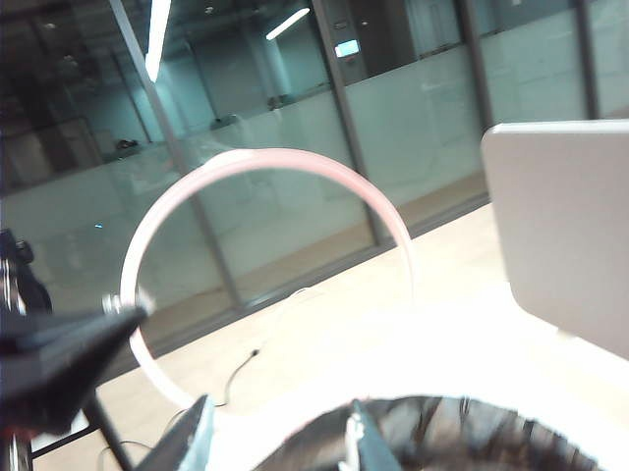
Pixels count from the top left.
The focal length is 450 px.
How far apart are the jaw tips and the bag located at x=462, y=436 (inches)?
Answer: The gap is 8.6 in.
